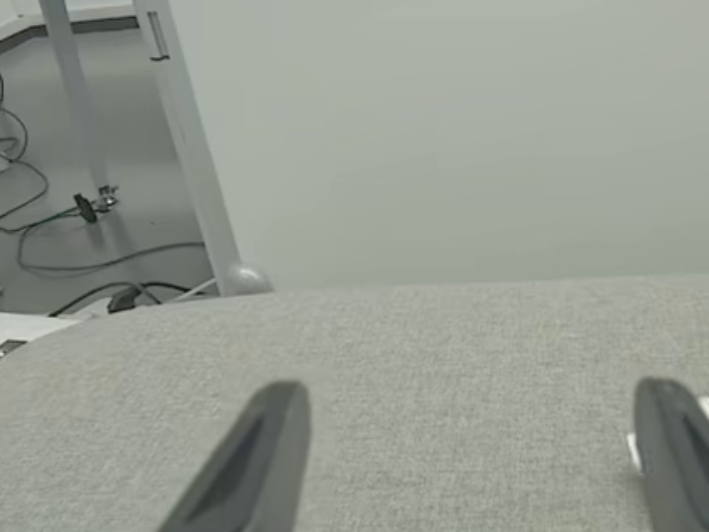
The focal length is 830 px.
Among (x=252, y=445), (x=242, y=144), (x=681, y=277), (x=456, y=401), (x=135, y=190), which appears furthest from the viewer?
(x=135, y=190)

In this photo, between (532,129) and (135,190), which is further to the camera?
(135,190)

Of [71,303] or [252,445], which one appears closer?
[252,445]

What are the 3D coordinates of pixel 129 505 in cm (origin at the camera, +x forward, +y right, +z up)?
(29.6, -8.0, -8.6)

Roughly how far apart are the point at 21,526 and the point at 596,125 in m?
0.448

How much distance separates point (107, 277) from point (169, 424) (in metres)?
1.072

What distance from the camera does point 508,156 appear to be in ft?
2.004

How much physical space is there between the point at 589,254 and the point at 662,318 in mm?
291

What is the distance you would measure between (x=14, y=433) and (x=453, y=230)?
0.382 m

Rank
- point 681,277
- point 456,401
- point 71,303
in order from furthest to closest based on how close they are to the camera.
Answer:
1. point 71,303
2. point 681,277
3. point 456,401

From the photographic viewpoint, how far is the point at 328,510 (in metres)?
0.270

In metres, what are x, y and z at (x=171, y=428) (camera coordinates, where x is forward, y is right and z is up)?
(0.334, -0.073, -0.065)

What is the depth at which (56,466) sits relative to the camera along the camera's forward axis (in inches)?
12.94

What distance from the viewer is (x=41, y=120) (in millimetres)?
2239

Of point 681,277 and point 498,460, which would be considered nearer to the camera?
point 498,460

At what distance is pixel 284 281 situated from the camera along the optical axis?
726mm

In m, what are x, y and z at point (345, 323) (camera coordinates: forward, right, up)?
(0.389, -0.004, -0.027)

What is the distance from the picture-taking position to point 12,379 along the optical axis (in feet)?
1.352

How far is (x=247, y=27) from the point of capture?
62.1 centimetres

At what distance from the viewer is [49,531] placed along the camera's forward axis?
0.966 ft

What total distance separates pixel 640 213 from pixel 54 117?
1948 millimetres

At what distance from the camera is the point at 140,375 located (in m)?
0.380

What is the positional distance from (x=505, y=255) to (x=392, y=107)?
145 millimetres
